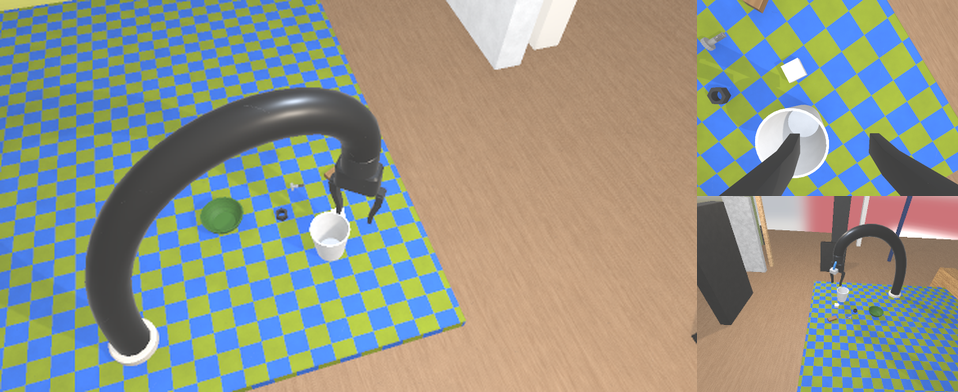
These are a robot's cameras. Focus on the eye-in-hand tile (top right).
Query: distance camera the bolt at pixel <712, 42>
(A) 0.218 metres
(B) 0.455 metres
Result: (A) 0.218 metres
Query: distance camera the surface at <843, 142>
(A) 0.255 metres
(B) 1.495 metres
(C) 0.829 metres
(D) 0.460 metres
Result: (A) 0.255 metres
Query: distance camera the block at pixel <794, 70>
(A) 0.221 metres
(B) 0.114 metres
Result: (A) 0.221 metres
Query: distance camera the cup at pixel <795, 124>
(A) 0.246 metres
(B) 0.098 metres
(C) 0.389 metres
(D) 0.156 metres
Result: (A) 0.246 metres
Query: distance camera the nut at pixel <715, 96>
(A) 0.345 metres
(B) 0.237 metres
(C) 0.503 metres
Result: (B) 0.237 metres
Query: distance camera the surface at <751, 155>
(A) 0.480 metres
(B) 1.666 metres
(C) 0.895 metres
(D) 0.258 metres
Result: (D) 0.258 metres
